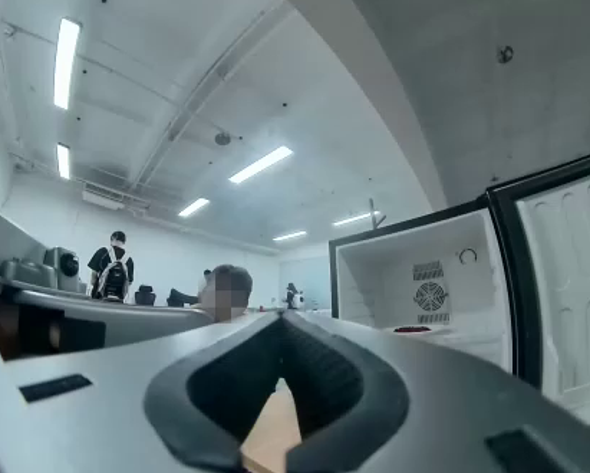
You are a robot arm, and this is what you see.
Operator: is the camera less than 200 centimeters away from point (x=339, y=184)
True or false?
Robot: false
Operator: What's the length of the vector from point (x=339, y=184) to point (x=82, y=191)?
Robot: 5665 millimeters
